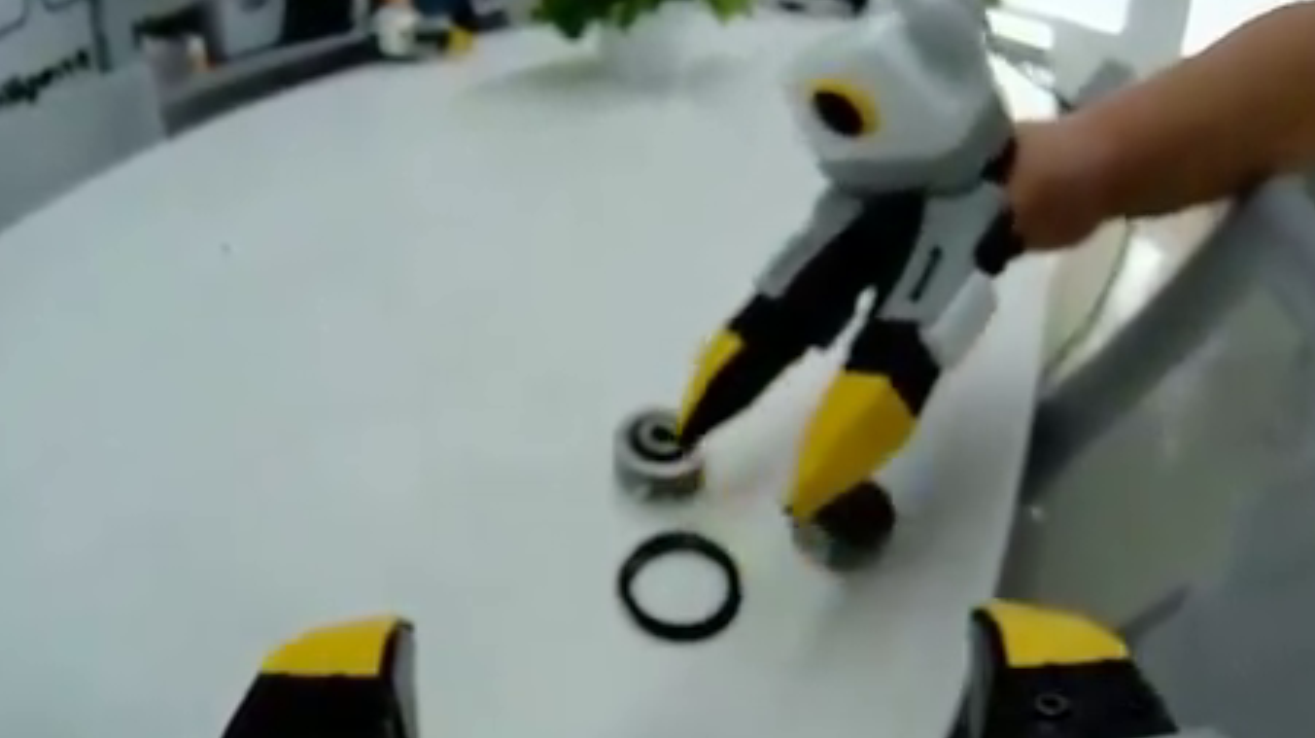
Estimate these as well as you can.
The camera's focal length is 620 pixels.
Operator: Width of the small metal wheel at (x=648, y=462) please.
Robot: ~0.036 m
